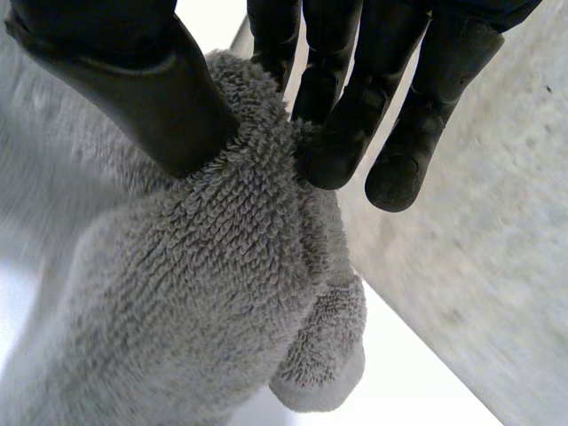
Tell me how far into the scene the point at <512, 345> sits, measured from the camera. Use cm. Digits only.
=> 53.2
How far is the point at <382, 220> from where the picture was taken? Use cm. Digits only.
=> 65.9
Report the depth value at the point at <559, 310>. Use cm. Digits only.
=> 49.8
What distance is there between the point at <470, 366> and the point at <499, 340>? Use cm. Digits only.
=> 6.6
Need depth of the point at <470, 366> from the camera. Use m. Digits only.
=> 0.566
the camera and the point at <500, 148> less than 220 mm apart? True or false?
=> False.
